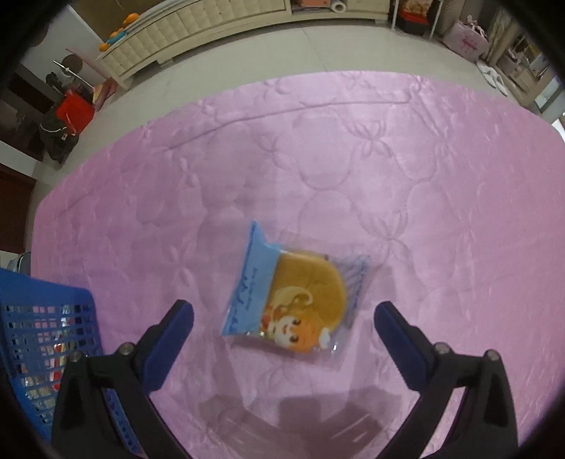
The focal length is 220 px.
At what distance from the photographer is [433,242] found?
12.0cm

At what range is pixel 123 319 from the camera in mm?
146

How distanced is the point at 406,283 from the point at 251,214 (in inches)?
4.36

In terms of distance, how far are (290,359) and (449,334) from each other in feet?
0.37

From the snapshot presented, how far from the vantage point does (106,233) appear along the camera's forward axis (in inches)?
6.44

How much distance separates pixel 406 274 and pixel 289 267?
7.6cm

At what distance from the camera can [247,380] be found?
124mm

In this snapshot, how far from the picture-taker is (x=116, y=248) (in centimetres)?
15.8

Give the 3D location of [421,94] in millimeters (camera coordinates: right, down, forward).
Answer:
(128, -135, 135)

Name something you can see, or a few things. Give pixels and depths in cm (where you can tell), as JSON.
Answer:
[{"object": "pink cloth", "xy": [424, 177], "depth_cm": 12.7}, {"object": "basket", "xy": [49, 300]}, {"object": "clear cake packet", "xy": [283, 297]}]

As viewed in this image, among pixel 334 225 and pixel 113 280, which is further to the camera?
pixel 113 280

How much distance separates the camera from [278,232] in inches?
5.40

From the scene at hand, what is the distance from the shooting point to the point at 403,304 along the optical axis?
117mm

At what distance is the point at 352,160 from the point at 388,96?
8.2cm

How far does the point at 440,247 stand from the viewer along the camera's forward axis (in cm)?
11.8

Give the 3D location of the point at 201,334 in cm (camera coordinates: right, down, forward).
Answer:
(-5.7, 6.6, 13.4)

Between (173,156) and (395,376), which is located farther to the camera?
(173,156)

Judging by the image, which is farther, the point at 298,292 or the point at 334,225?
the point at 334,225
